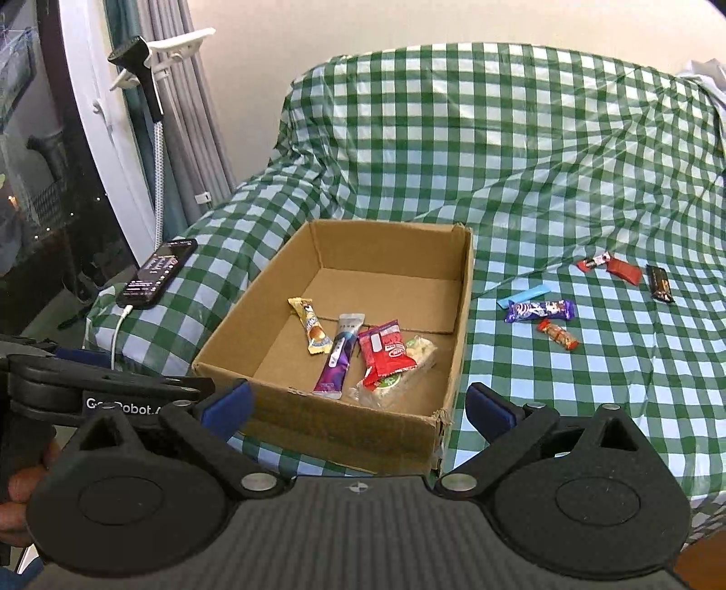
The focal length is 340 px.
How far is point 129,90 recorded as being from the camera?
0.672 m

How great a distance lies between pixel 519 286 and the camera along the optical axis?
549 mm

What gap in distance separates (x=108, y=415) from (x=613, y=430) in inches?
5.59

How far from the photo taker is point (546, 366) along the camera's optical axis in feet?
1.357

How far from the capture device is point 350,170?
0.761 meters

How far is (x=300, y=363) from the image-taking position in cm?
45.5

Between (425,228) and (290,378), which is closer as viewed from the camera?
(290,378)

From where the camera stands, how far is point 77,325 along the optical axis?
148.9cm

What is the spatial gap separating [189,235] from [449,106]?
594mm

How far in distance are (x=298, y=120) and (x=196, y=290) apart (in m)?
0.543

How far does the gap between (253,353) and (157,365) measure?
0.444 ft

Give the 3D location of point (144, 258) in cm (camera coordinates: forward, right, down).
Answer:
(105.5, -78.4, -16.3)

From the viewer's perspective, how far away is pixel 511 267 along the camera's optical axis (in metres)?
0.587

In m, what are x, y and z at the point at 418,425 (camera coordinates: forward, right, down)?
(0.265, 0.049, 0.102)

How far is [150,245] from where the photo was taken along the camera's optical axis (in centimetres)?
105.4

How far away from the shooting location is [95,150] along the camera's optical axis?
0.778m

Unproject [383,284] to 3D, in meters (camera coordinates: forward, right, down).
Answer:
(0.565, 0.040, -0.030)

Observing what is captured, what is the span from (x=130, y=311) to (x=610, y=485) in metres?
0.484

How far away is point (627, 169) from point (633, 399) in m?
0.506

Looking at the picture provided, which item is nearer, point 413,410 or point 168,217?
point 413,410

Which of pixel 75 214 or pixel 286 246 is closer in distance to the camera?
pixel 286 246

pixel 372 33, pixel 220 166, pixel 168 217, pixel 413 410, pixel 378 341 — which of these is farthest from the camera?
pixel 220 166

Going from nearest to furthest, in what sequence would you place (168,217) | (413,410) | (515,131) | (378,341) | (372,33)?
(413,410) < (378,341) < (515,131) < (372,33) < (168,217)
